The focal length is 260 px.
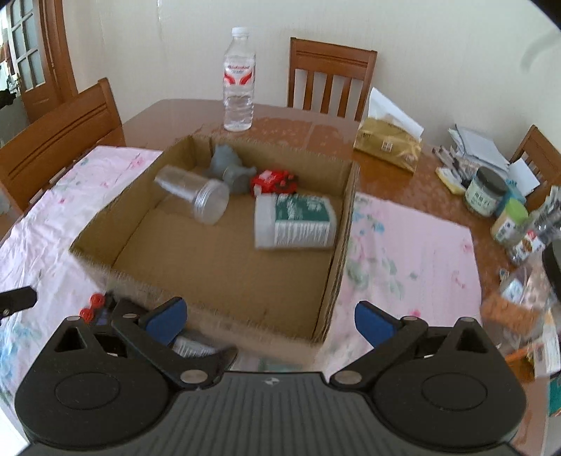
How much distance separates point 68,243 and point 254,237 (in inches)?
10.88

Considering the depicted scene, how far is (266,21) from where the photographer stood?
0.885m

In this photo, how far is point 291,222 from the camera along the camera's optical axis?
0.254 m

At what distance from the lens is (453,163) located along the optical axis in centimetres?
46.6

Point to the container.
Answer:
(295,223)

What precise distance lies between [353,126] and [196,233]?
463mm

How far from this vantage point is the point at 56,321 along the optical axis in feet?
0.739

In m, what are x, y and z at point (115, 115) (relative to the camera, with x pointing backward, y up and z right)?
(-0.548, 0.335, -0.416)

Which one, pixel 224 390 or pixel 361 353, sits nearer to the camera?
pixel 224 390

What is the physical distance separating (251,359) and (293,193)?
209 mm

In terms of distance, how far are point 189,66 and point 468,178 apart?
4.543ft

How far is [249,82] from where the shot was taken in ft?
1.407

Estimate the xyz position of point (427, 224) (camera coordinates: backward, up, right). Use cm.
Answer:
(-34.9, 2.6, 23.9)

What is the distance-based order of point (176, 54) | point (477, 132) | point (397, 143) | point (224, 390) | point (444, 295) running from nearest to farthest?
point (224, 390), point (444, 295), point (397, 143), point (477, 132), point (176, 54)

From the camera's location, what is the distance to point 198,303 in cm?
24.7

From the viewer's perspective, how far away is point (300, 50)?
3.008 feet

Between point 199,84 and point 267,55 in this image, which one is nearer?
point 267,55

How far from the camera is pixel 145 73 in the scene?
1204 millimetres
